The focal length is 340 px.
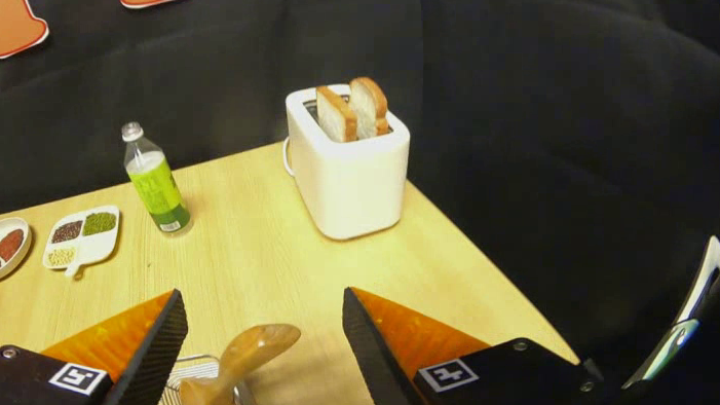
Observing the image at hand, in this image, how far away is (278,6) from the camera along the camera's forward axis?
1.700 ft

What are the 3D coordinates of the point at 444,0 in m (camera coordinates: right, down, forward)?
(0.228, -0.483, 0.598)

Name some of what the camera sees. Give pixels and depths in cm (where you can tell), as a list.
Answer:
- holder [207, 402]
- divided dish [82, 236]: 42.4 cm
- bottle [157, 180]: 39.2 cm
- toaster [347, 170]: 37.3 cm
- table [270, 257]: 43.8 cm

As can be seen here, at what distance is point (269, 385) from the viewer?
0.29m

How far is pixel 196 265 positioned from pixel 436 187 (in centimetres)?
66.1

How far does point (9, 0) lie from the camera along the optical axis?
0.21 metres

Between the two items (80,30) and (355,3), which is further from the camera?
(355,3)

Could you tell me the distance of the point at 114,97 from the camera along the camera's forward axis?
1.560ft

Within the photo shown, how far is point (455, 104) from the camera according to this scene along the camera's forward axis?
73.3cm

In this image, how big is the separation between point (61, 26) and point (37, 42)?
0.209 ft

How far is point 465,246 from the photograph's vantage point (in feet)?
1.44

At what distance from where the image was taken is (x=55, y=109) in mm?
420

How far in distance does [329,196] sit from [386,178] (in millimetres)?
74

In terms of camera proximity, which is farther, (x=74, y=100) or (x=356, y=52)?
(x=356, y=52)

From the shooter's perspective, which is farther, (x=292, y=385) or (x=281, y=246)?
(x=281, y=246)

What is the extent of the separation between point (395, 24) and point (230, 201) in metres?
0.57

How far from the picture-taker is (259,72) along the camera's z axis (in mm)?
594

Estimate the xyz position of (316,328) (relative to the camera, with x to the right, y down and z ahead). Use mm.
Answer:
(-39, 164, 353)
